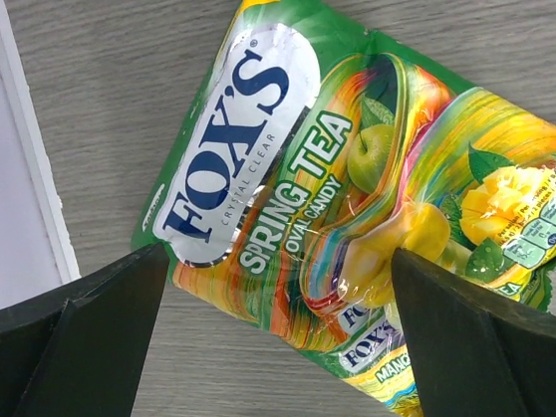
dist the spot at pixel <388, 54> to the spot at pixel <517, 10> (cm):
5.2
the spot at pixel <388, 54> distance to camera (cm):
12.1
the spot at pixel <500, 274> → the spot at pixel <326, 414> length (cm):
11.6
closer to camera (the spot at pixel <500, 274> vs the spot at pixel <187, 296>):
spot at pixel <500, 274>
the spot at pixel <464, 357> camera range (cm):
8.9
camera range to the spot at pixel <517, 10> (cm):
13.0
